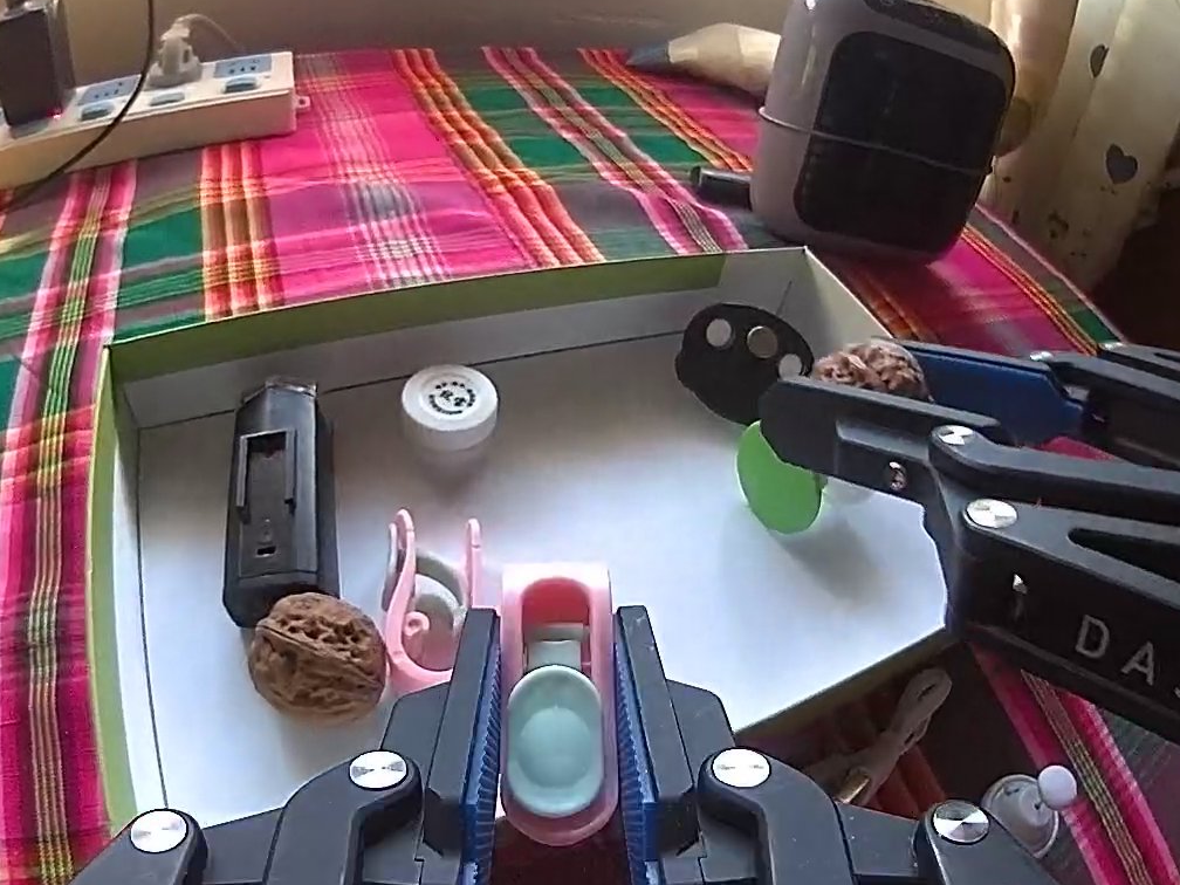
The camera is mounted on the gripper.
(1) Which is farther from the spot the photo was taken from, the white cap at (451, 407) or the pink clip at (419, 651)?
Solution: the white cap
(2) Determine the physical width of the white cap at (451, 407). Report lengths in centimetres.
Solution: 2.6 cm
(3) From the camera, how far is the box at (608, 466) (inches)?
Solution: 8.3 in
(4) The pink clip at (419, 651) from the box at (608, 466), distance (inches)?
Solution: 3.3 in
